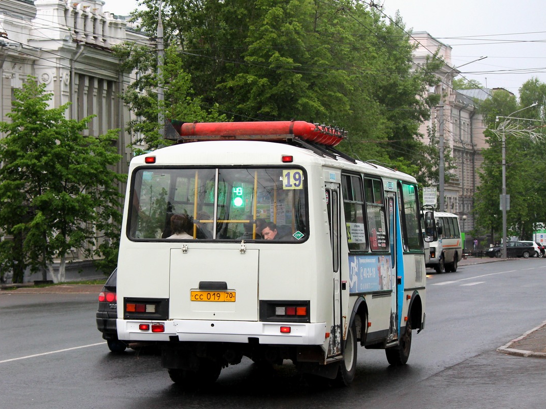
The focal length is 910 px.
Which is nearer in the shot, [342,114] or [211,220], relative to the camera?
[211,220]

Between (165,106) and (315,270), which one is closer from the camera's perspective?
(315,270)

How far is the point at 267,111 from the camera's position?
39.1 metres

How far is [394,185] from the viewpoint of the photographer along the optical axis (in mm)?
12417

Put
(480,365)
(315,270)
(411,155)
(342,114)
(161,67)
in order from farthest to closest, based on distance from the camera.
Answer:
(411,155)
(342,114)
(161,67)
(480,365)
(315,270)

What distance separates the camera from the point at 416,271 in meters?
13.1

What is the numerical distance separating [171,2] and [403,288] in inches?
1329

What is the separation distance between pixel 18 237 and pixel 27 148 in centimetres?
361

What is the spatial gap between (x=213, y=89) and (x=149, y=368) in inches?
1261

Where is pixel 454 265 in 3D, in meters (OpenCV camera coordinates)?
(8.62, 2.91, 43.39)

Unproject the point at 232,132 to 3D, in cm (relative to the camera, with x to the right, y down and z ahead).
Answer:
(-47, -82, 1037)

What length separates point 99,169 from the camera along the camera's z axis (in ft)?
107

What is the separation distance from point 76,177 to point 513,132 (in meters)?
46.0

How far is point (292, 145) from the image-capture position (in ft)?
32.5

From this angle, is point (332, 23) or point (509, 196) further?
point (509, 196)

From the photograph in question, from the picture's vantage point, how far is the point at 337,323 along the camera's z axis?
31.5 feet

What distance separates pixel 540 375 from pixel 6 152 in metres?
24.0

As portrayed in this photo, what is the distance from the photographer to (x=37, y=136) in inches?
1247

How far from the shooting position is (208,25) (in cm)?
4343

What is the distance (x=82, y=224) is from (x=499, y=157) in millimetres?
43792

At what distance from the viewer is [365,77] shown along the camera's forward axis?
151 feet

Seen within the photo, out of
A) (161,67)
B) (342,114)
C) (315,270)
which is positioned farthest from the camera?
(342,114)

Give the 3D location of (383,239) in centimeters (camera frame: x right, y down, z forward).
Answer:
(140, 44, 1158)
